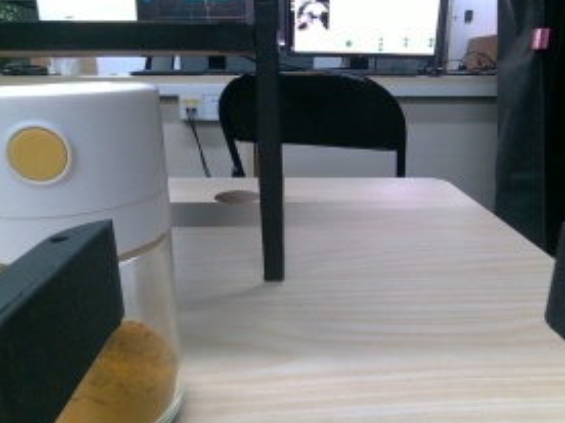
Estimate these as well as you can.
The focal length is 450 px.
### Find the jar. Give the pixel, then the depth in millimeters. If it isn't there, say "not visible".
(138, 368), 155mm

